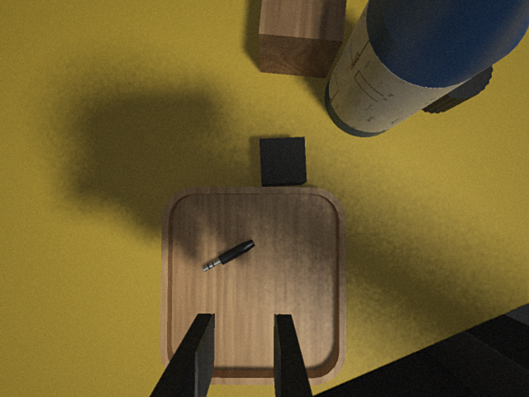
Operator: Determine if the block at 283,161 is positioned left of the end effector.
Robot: No.
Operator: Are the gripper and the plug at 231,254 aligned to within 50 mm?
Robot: Yes.
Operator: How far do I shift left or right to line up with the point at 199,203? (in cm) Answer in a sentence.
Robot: The side-to-side move that centers the gripper on the point at 199,203 is 3.7 cm left.
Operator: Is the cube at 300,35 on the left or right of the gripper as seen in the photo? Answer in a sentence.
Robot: Horizontally, the cube at 300,35 is offset from the gripper to the right.
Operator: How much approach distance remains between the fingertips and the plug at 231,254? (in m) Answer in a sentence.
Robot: Along where the gripper points, the separation between its tips and the plug at 231,254 is 0.082 m.
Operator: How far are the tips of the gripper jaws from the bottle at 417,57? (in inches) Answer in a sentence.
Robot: The bottle at 417,57 sits 5.1 in from the gripper's fingertips.
